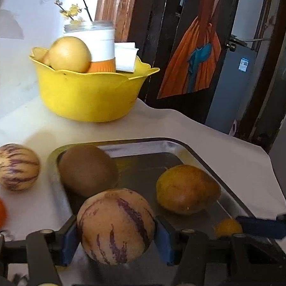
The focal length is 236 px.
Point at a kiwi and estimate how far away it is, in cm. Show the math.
Position in the image: (87, 170)
Edges: (60, 180), (112, 158)
Apparent size = √((112 - 60)² + (180 - 158)²) = 56 px
Physical size ≈ 5.7 cm
Distance from the camera = focal length × physical size / apparent size = 236 × 5.7 / 56 = 24.0 cm
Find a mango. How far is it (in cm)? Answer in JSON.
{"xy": [187, 193], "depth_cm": 21.7}
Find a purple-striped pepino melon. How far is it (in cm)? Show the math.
Position in the image: (117, 227)
Edges: (80, 234), (155, 218)
Apparent size = √((155 - 80)² + (234 - 218)²) = 77 px
Physical size ≈ 4.3 cm
Distance from the camera = focal length × physical size / apparent size = 236 × 4.3 / 77 = 13.2 cm
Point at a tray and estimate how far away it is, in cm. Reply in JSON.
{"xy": [146, 169], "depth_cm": 30.2}
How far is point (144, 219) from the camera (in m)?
0.126
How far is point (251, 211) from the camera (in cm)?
26.9
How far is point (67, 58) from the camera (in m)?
0.274
